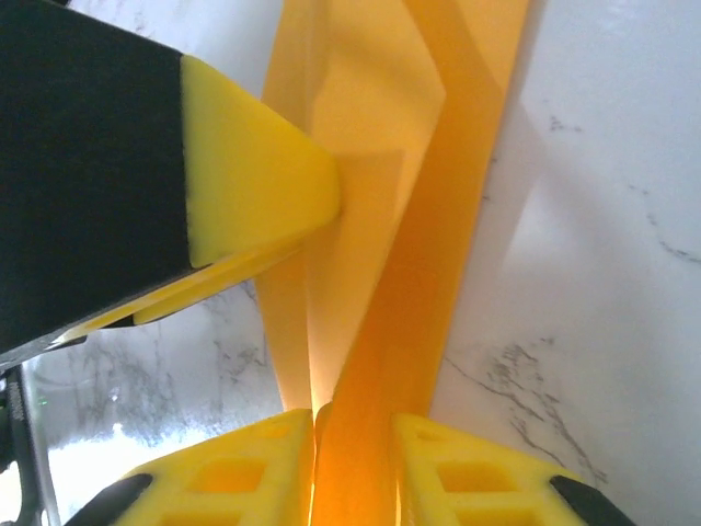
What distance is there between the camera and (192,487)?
64 millimetres

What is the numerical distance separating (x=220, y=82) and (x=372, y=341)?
64 millimetres

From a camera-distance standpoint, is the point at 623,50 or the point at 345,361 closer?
the point at 623,50

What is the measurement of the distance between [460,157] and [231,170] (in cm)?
5.0

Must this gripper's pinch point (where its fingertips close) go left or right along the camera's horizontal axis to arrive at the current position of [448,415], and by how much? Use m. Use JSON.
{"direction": "right", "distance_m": 0.021}

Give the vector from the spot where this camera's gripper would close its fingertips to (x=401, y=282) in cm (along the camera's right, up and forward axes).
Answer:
(1.1, 3.2, 0.7)

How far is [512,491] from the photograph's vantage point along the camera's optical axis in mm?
63

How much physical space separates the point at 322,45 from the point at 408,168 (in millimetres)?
45

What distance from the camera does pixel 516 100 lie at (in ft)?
0.294

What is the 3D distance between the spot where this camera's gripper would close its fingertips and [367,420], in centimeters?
1.1

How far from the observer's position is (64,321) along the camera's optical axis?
63mm

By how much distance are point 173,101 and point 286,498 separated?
2.51 inches

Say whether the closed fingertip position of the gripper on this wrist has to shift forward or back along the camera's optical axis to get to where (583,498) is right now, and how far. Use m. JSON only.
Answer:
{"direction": "back", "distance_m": 0.035}

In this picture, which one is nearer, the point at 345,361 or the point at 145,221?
the point at 145,221

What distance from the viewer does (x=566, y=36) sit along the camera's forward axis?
84 mm

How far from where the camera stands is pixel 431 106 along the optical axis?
0.318ft

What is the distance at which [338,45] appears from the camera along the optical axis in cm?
11.1

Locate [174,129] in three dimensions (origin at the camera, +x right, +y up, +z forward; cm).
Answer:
(-2.8, 2.2, 6.9)

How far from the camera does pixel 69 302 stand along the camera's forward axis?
0.063 metres

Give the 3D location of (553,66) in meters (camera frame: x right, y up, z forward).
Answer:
(0.040, 0.040, 0.085)

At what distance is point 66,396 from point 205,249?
28.3 cm

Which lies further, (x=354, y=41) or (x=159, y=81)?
(x=354, y=41)

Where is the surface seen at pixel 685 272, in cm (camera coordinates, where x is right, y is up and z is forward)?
(5.3, -0.1, 6.8)

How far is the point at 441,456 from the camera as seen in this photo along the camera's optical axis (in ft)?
0.230

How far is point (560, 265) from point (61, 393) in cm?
32.7
